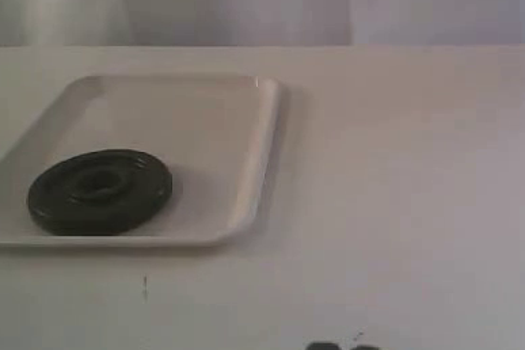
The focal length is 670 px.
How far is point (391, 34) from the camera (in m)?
0.695
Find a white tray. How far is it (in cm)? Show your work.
Location: (208, 126)
Edges: (0, 160), (266, 160)
Size in pixels = 266 - 0 = 266 px
Physical size ≈ 19.8 cm
Distance from the camera = focal length × physical size / size in pixels = 670 × 19.8 / 266 = 49.9 cm
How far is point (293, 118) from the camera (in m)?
0.559
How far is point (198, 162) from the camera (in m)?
0.503
